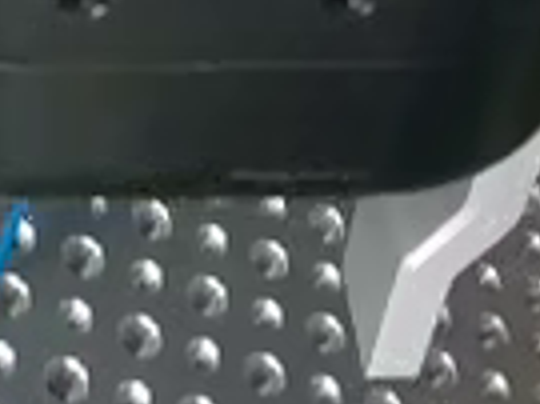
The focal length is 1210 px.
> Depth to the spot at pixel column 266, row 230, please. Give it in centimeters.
27.2
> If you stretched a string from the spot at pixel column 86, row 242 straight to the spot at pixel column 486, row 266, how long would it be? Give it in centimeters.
10.3
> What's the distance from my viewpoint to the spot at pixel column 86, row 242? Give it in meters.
0.247
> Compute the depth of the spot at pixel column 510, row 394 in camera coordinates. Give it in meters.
0.284
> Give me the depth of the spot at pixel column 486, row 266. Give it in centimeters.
30.1
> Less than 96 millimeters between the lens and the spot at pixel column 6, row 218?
no
